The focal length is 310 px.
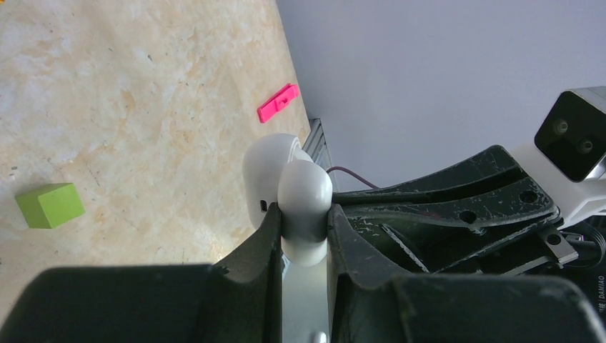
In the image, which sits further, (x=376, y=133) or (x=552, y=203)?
(x=376, y=133)

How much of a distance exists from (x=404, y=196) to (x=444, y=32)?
0.569 metres

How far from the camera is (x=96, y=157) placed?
0.884ft

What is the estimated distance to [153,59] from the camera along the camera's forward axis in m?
0.329

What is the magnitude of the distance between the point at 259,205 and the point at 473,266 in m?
0.128

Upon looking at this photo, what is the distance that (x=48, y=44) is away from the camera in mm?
237

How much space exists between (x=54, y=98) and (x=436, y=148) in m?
0.751

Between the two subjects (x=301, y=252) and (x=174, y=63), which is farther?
(x=174, y=63)

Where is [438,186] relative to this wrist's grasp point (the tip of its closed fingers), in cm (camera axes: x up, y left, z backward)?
(1.1, -7.7, -3.3)

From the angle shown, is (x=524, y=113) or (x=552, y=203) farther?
(x=524, y=113)

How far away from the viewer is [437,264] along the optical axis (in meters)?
0.184

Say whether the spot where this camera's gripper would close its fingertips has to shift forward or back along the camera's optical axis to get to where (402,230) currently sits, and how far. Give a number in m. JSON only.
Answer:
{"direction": "forward", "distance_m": 0.031}

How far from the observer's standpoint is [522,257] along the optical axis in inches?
6.89

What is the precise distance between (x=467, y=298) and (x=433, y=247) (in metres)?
0.171

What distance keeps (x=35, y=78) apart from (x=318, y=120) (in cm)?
63.6

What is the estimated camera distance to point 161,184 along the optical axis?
335 mm

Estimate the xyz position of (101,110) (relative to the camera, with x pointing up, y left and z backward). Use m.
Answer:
(0.055, 0.185, -0.274)

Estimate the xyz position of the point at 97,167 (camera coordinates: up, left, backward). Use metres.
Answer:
(0.004, 0.185, -0.269)

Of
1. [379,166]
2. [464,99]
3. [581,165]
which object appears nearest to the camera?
[581,165]

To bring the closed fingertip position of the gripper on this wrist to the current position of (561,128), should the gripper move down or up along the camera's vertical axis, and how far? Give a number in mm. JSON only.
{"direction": "up", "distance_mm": 44}

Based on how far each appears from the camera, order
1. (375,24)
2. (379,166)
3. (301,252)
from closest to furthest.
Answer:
(301,252) < (375,24) < (379,166)

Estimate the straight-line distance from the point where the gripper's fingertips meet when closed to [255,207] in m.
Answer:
0.029

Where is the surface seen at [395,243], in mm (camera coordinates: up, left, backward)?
(-42, -52, -183)

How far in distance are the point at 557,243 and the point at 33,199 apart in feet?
1.068

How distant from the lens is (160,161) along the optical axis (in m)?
0.334

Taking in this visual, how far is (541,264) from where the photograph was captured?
0.171 meters

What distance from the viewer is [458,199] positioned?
183mm
